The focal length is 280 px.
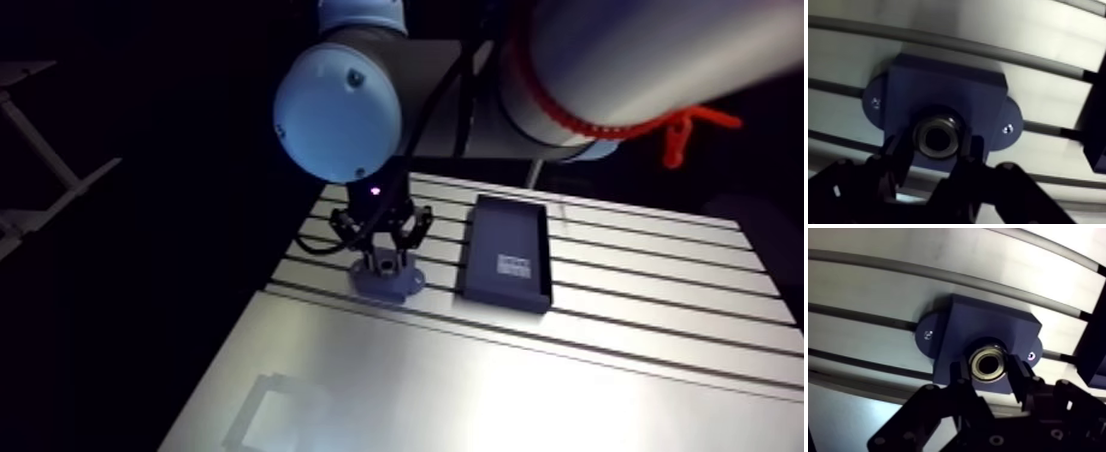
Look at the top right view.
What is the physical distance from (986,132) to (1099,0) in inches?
4.66

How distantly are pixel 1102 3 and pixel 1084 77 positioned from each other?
0.189ft

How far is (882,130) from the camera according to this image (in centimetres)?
22.1

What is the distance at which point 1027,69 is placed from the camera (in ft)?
0.621

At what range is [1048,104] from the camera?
0.658 feet

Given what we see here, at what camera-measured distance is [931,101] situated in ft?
0.584

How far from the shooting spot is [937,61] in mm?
185

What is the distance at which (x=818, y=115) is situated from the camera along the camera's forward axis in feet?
0.716

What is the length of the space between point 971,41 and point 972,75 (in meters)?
0.026

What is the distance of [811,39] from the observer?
0.187 m

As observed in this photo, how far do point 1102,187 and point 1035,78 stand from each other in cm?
13.9

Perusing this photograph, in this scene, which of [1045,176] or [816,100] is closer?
[816,100]

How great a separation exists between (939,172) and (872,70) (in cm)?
10.2

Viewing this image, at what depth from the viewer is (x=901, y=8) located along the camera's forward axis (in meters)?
0.174

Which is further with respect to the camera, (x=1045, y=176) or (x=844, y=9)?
(x=1045, y=176)

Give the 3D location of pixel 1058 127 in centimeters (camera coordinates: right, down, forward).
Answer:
(8.2, 1.3, 21.9)

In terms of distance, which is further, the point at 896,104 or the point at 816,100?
the point at 816,100

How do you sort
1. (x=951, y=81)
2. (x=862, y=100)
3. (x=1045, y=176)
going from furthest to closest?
(x=1045, y=176) > (x=862, y=100) > (x=951, y=81)

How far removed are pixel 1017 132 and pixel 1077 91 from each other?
0.055 metres

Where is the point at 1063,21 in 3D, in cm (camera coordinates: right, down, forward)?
(6.9, -6.0, 17.0)

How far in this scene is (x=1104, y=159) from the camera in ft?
0.614

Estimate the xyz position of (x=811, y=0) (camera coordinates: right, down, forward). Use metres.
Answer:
(-0.107, -0.079, 0.172)

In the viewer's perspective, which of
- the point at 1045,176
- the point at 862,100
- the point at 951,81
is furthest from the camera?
the point at 1045,176
